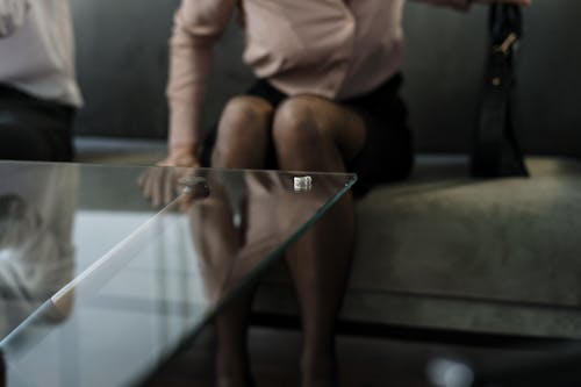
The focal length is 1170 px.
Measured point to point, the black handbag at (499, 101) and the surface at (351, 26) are 0.33 metres apart.
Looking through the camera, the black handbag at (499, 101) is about 2.30 metres away.
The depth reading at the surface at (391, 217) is 2.20 metres.
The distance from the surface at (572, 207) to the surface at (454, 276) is 0.25 metres.
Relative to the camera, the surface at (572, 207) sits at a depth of 2.17 metres.
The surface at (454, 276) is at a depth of 2.17 metres.
